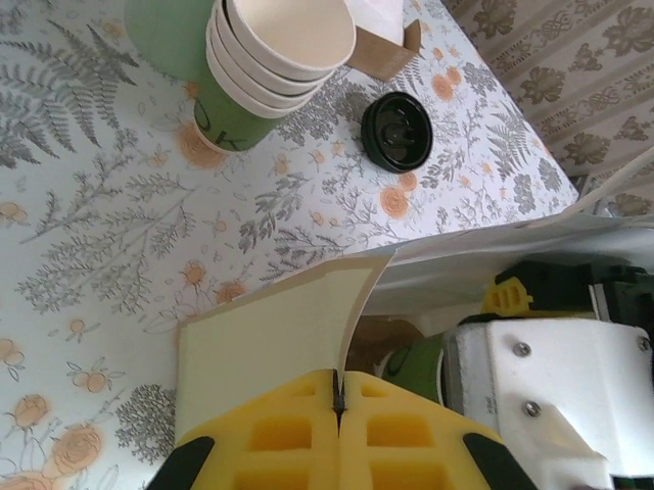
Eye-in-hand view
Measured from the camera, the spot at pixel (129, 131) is 33.2 cm away.
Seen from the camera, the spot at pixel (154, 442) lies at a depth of 29.0 cm.
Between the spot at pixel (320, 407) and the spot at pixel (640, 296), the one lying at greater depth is the spot at pixel (640, 296).
